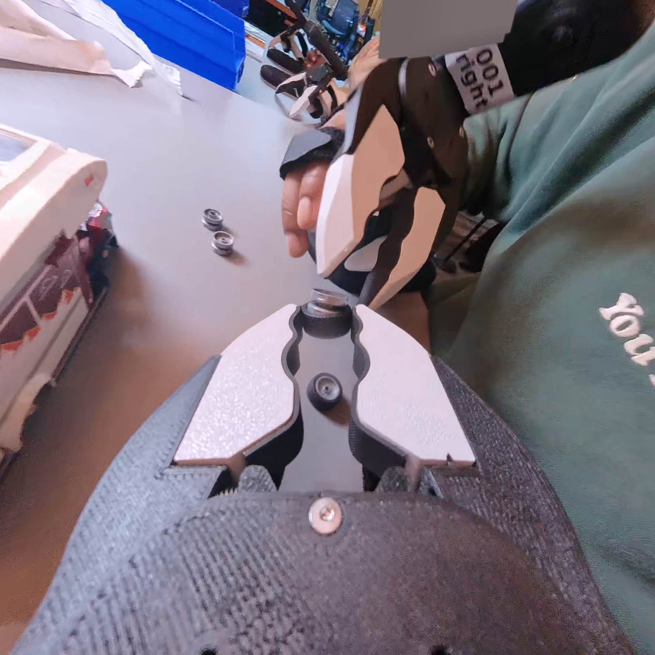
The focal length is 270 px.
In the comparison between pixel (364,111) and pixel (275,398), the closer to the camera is pixel (275,398).
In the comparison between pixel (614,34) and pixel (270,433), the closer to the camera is pixel (270,433).
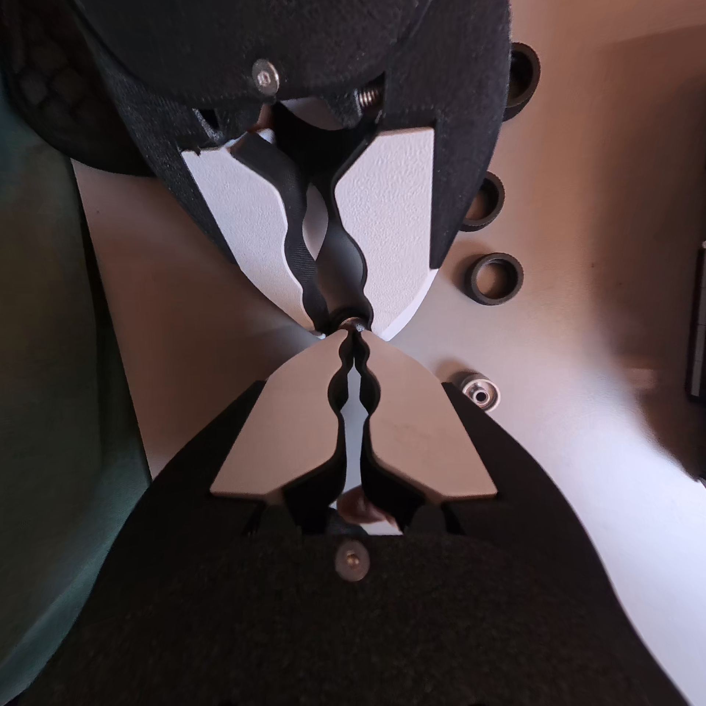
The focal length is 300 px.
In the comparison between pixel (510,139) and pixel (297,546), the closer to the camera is pixel (297,546).
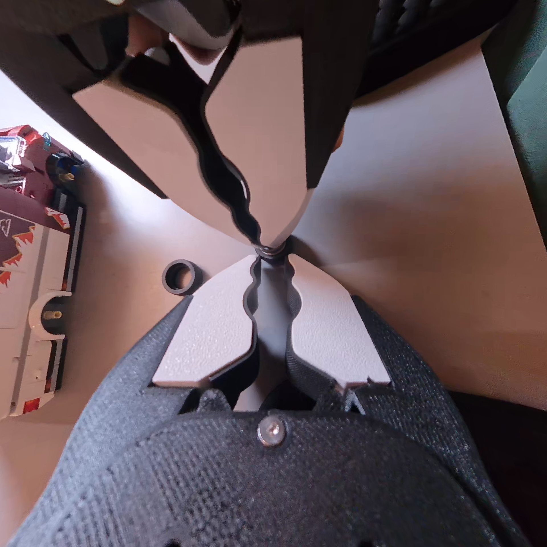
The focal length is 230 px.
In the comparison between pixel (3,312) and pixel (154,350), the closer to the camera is pixel (154,350).
